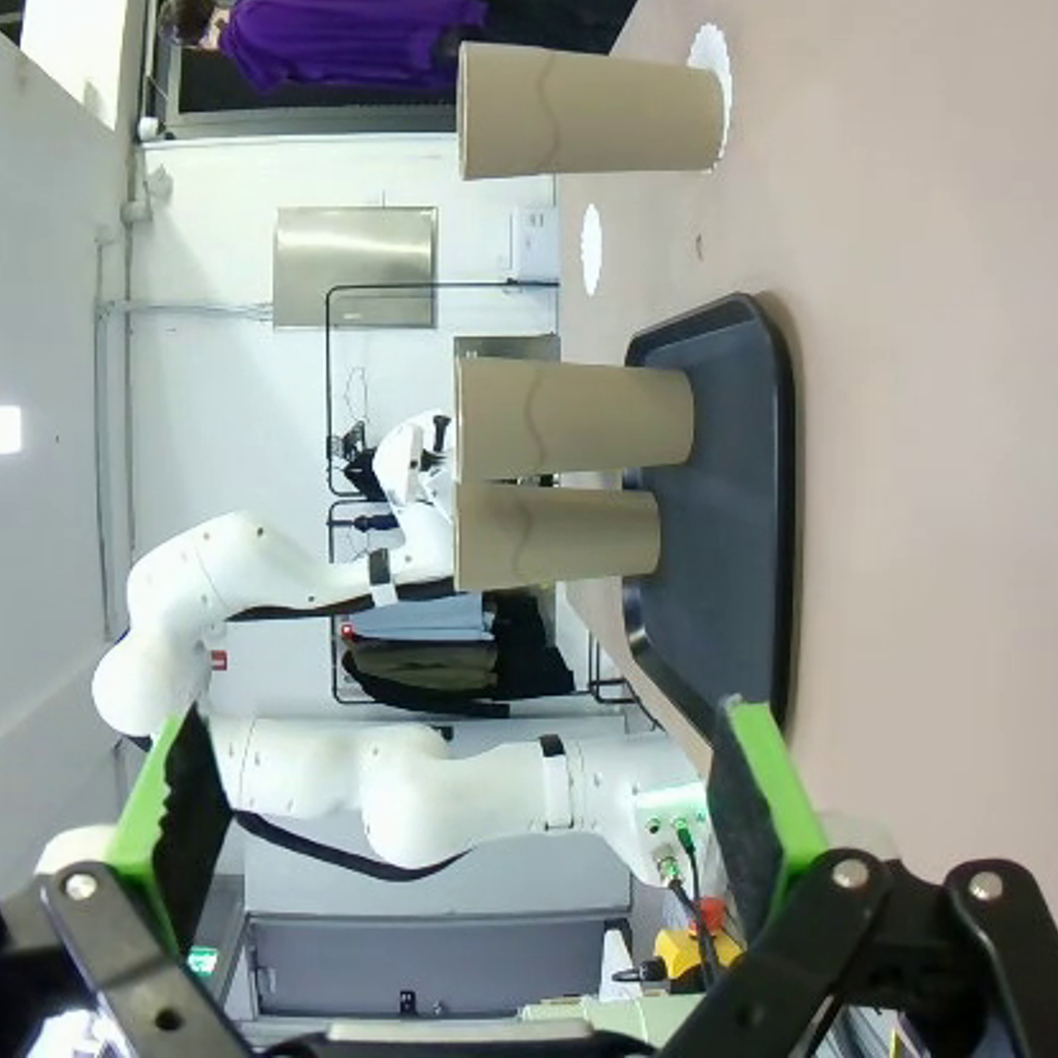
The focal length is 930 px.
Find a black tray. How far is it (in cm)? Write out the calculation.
Pixel: (710, 618)
Edges: (708, 307), (708, 732)
Apparent size = 732 - 307 = 425 px
Actual size ≈ 26.1 cm
Depth = focal length * actual size / apparent size = 930 * 26.1 / 425 = 57.1 cm
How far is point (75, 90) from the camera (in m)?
3.795
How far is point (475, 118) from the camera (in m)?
0.496
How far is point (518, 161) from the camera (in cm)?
52.3
